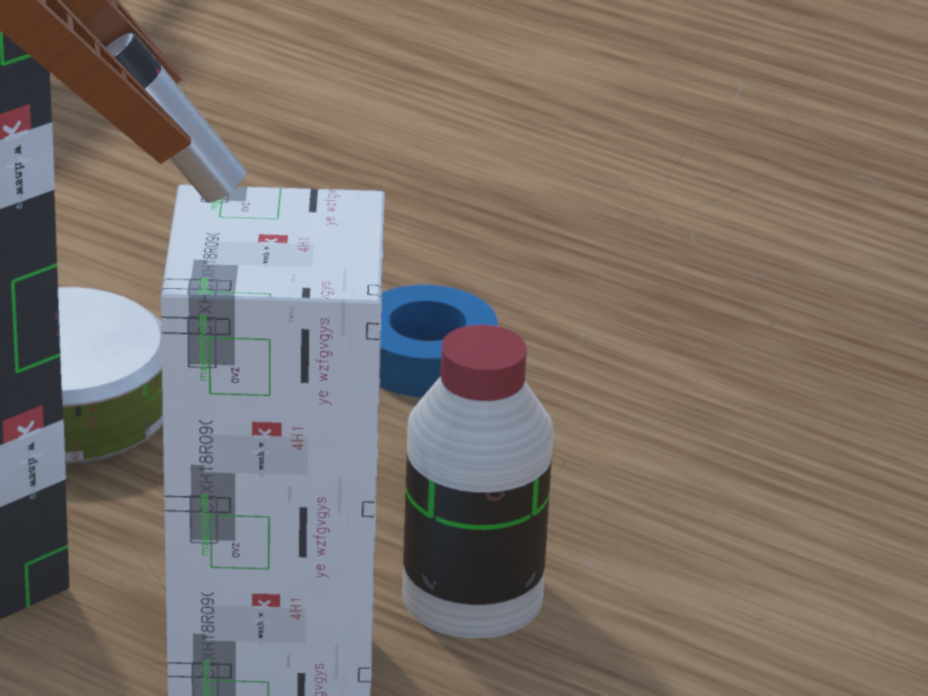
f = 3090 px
<question>What's the range from the camera to the bottle near (477, 490) in inches?</question>
<answer>42.8 inches</answer>
<question>Is the distance from the camera to the battery near (205, 146) smaller than the distance from the camera to the point at (379, 520)?</question>
<answer>yes</answer>
<question>Tell me the distance between the box near (272, 440) and the battery near (205, 146). (in inches)</question>
<answer>6.8 inches</answer>
<question>what is distance of the point at (521, 546) to the camera
(in inches)</question>
<answer>43.6 inches</answer>
<question>The box near (272, 440) — depth in inches?</question>
<answer>38.9 inches</answer>
<question>Could you work out the distance between the bottle near (477, 490) and the point at (13, 281) in inches?</question>
<answer>7.0 inches</answer>
<question>How far is it from the point at (521, 546) over to the point at (379, 520) in inches?</question>
<answer>3.6 inches</answer>
